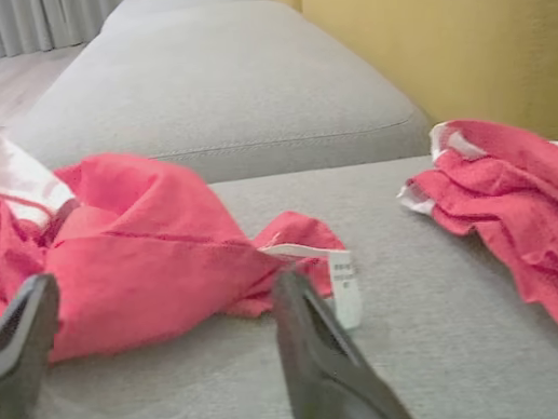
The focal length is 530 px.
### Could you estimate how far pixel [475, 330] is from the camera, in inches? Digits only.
9.8

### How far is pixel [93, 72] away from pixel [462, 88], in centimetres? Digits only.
56.6

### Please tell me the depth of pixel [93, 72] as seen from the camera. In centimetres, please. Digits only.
87.7

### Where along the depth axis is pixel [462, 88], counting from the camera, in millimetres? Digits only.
646

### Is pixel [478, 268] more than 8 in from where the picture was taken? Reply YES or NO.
YES

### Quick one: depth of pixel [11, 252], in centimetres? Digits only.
22.2

